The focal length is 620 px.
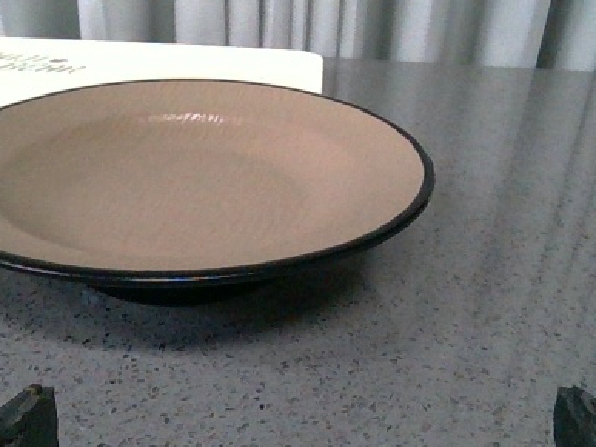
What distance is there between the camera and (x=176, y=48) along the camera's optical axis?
0.654 meters

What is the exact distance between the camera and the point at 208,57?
0.627 metres

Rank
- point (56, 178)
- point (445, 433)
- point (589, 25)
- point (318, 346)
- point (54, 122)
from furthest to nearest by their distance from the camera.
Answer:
1. point (589, 25)
2. point (54, 122)
3. point (56, 178)
4. point (318, 346)
5. point (445, 433)

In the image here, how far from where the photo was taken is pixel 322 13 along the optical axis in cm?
67.4

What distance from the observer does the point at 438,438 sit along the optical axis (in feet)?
0.630

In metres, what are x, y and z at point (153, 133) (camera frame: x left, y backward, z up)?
(0.081, -0.339, 0.050)

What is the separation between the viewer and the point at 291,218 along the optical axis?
282mm

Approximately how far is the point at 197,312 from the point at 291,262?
0.235 ft

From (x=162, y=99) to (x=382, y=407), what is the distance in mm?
222

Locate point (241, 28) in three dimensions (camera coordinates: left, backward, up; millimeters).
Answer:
(63, -682, 212)

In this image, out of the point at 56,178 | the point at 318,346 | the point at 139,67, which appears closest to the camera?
the point at 318,346

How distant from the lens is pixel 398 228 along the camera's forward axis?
8.54 inches

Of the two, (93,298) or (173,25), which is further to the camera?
(173,25)

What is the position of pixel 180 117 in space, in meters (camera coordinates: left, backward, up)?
(0.066, -0.347, 0.059)

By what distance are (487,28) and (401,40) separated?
0.093 meters

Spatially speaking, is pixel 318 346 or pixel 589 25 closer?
pixel 318 346

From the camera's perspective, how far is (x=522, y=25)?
67.8 centimetres

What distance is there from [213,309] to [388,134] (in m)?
0.124

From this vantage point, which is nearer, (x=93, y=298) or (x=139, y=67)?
(x=93, y=298)

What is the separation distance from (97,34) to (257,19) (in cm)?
18.2

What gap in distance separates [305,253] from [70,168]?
0.160 metres

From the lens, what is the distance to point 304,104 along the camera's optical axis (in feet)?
1.126

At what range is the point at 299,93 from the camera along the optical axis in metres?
0.347
